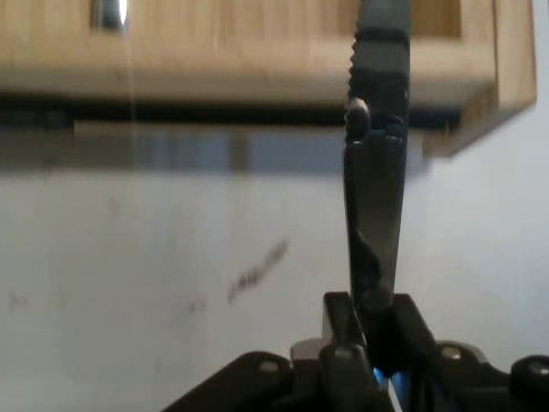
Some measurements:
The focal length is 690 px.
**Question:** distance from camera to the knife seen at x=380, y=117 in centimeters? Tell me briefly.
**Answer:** Close to 17.1 centimeters.

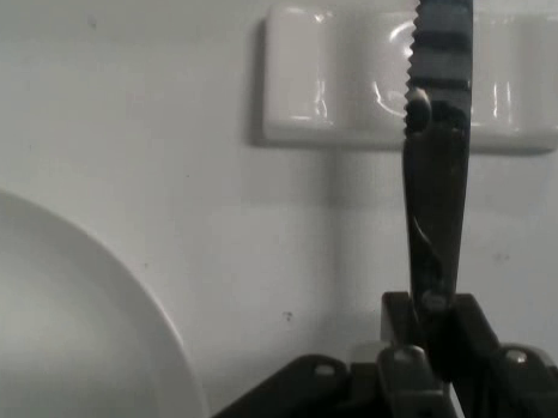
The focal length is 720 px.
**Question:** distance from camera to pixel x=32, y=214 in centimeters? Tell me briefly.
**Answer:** Close to 22.8 centimeters.

